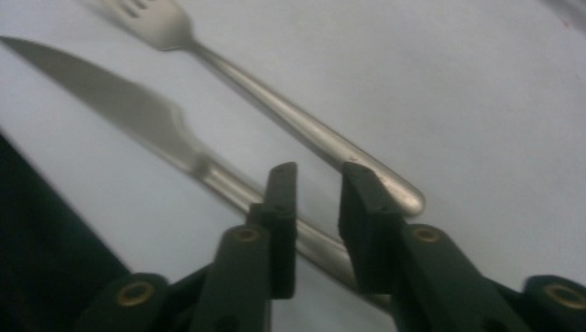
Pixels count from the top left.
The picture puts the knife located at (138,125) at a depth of 0.139 metres.
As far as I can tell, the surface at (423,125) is 0.137 metres from the camera.
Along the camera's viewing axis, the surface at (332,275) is 0.127 metres out.
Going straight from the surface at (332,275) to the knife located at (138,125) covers 0.111 metres.
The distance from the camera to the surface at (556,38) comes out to 0.142 metres.
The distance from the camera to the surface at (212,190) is 0.134 metres.
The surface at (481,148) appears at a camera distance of 0.135 metres.
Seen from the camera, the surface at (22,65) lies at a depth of 0.143 metres.
